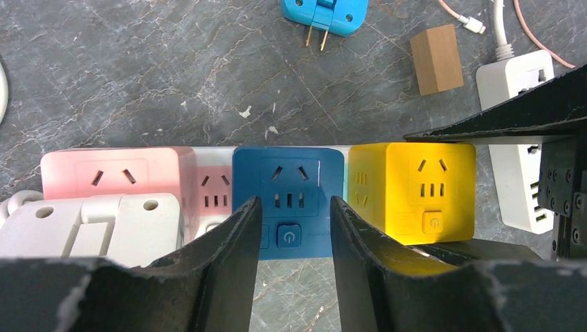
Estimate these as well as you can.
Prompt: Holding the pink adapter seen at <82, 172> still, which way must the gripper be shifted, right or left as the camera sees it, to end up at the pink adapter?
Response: left

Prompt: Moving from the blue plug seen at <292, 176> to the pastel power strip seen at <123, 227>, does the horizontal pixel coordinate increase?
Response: no

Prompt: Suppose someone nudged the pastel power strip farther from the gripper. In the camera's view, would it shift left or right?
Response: left

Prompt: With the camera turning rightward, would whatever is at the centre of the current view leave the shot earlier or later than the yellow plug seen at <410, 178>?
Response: earlier

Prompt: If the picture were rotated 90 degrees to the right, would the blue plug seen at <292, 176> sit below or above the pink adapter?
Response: below

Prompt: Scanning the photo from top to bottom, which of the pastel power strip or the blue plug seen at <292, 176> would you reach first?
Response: the blue plug

